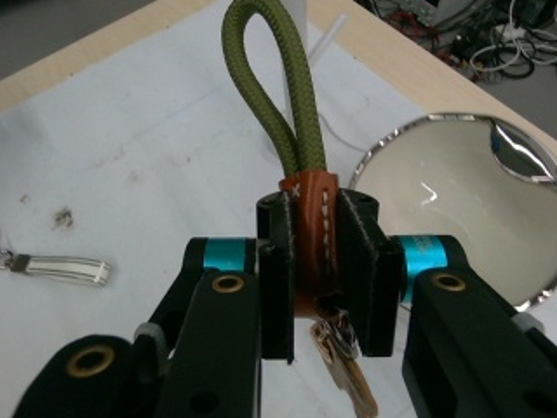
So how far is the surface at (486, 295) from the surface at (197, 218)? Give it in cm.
28.9 cm
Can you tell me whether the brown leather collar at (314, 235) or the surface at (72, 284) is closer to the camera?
the brown leather collar at (314, 235)
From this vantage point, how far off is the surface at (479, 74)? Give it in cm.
121.4 cm
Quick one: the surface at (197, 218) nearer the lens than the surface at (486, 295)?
no
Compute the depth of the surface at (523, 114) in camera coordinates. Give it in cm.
113.9 cm
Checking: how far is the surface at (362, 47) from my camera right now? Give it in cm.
44.2 cm
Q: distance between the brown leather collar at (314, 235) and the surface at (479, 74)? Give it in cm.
136.0 cm
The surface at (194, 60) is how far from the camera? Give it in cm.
43.1 cm
